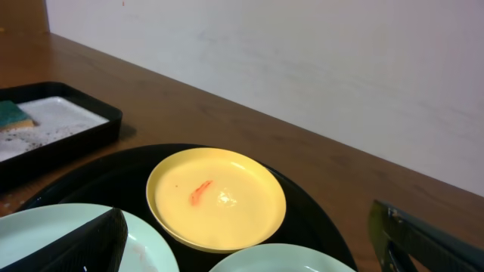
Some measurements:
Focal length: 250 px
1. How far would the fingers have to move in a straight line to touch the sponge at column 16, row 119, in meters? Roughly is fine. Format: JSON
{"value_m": 0.42}
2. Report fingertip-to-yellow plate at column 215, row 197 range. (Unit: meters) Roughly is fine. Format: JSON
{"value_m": 0.25}
